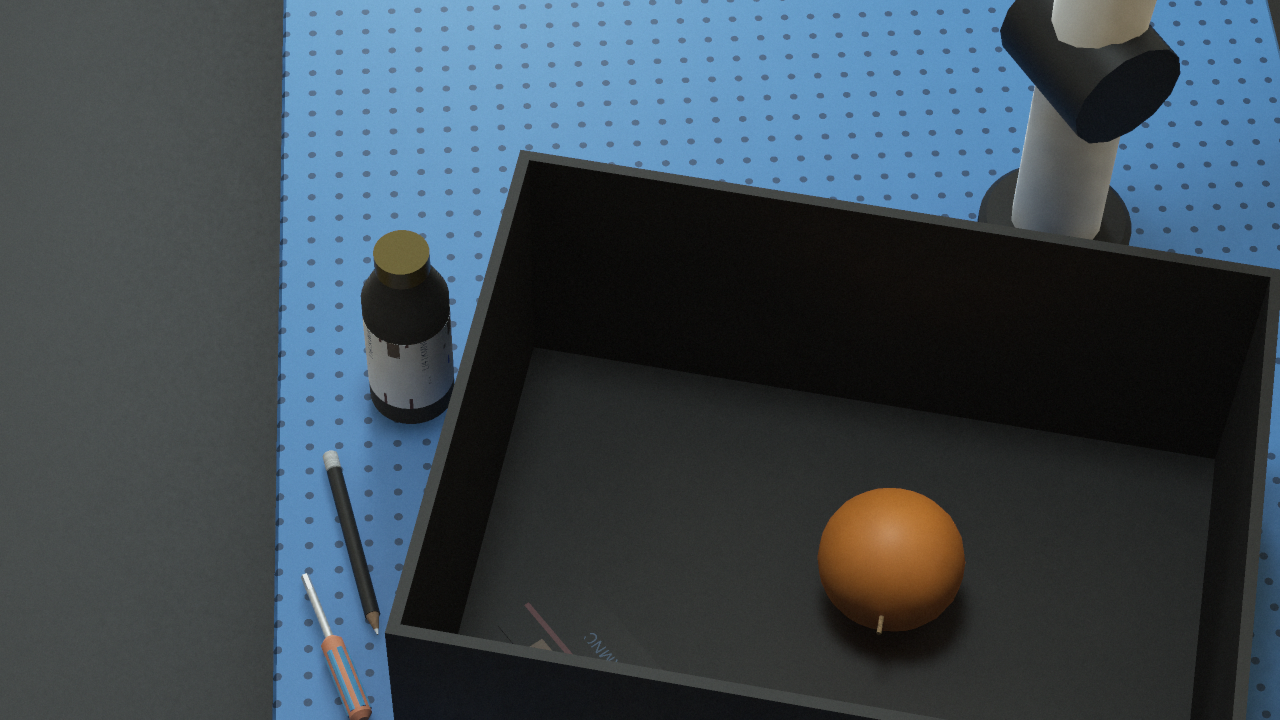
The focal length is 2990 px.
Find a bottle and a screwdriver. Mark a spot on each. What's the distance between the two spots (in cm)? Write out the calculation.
Bottle: at (407, 331), depth ≈ 160.5 cm
Screwdriver: at (340, 663), depth ≈ 157.1 cm
Difference across the image ≈ 17.8 cm
Depth difference = 160.5 - 157.1 = 3.4 cm
Distance = √(difference across the image² + depth difference²) = √(17.8² + 3.4²) = 18.1 cm
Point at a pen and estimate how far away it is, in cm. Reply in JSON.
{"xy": [352, 539], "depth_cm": 162.1}
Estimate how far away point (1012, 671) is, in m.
1.58
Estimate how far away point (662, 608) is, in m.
1.60
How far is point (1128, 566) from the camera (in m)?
1.62
